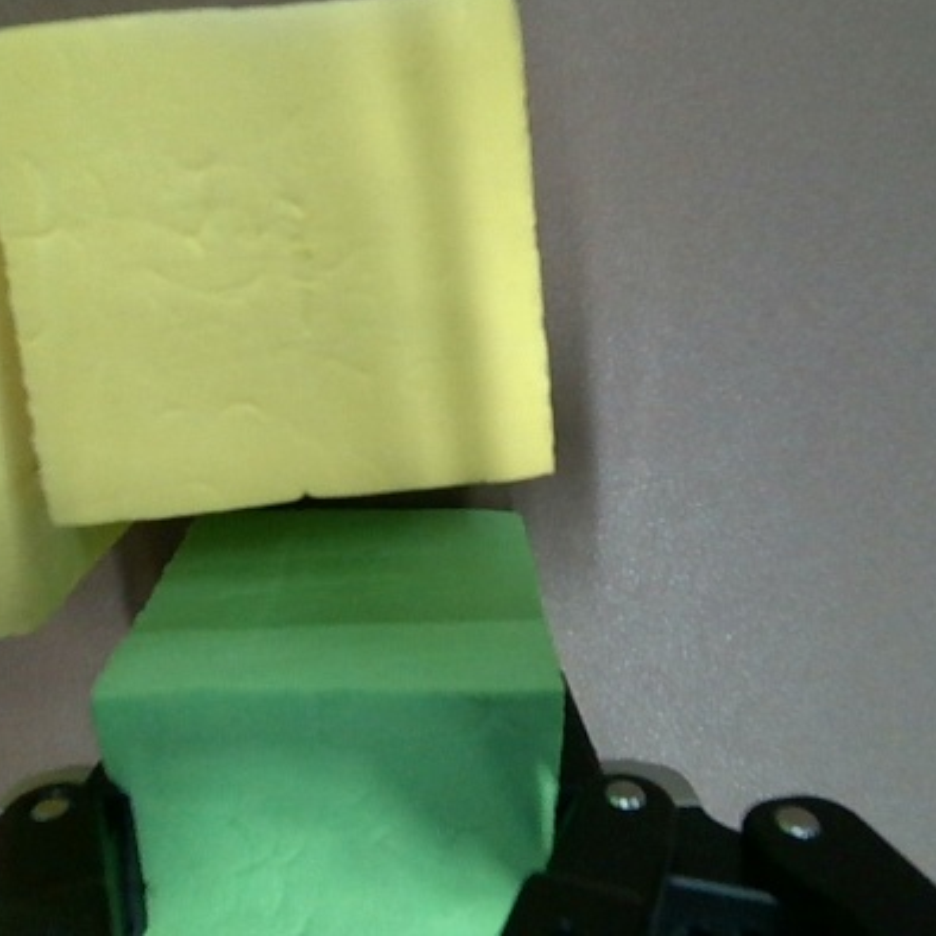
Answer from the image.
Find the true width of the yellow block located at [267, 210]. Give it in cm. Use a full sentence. In reality, the yellow block located at [267, 210] is 6.2 cm wide.
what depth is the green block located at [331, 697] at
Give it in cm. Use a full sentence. The depth of the green block located at [331, 697] is 10.7 cm.
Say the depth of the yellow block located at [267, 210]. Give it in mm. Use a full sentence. Seen from the camera, the yellow block located at [267, 210] lies at a depth of 107 mm.
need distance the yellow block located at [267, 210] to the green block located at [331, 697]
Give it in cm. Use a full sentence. The segment joining the yellow block located at [267, 210] and the green block located at [331, 697] has a length of 5.7 cm.
